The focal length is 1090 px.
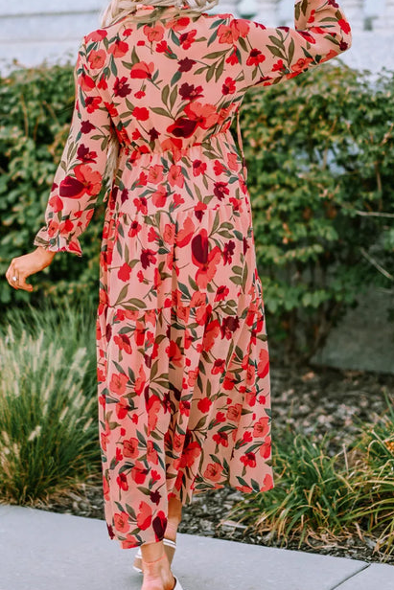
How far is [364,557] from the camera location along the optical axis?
368 centimetres

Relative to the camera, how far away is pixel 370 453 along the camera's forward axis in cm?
426

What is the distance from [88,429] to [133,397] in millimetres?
1621

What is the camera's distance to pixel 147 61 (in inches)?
115

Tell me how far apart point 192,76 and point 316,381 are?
10.8 ft

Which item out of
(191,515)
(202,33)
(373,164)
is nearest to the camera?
(202,33)

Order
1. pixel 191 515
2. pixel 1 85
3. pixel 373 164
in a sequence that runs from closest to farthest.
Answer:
pixel 191 515
pixel 373 164
pixel 1 85

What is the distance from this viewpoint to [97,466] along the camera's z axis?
462cm

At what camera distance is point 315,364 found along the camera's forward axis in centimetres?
631

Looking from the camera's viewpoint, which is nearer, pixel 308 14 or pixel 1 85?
pixel 308 14

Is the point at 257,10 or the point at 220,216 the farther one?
the point at 257,10

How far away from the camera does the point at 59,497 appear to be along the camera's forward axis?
172 inches

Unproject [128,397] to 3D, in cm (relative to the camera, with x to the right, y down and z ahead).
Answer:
(-19, 29, 302)

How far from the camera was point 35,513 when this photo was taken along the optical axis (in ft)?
13.5

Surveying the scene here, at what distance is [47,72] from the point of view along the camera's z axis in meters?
5.98

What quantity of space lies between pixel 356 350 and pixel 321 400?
0.69 meters

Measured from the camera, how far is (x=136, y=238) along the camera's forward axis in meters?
3.01

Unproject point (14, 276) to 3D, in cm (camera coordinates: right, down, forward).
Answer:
(-51, -5, 304)

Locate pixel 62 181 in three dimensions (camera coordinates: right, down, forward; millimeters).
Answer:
(-374, -317, 3017)

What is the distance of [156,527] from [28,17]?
5267 millimetres

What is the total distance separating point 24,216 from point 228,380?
3155mm

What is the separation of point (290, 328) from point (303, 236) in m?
0.78

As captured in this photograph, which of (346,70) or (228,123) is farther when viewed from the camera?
(346,70)
